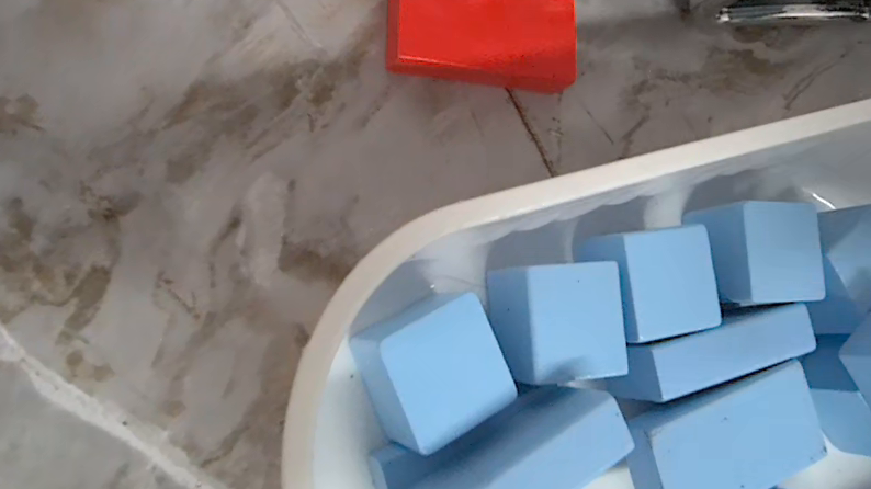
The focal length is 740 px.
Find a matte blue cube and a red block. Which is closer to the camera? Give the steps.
Matte blue cube: pixel (433, 370), depth: about 18.8 cm
Red block: pixel (485, 32), depth: about 22.9 cm
Comparison: 18.8 < 22.9
Closer: matte blue cube
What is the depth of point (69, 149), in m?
0.196
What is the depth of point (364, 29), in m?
0.231
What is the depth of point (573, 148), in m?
0.250
